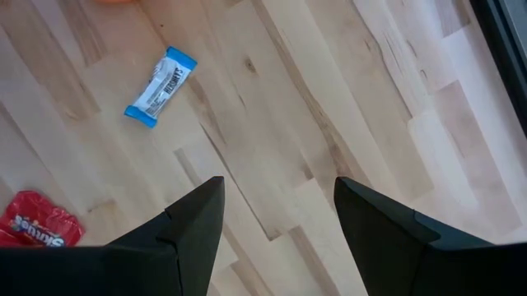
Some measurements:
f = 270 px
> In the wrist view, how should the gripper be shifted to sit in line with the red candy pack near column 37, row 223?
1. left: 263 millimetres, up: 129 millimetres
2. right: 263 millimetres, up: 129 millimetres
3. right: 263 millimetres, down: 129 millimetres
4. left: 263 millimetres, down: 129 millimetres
4
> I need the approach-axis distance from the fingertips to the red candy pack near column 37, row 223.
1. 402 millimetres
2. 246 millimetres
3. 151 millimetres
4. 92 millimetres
3
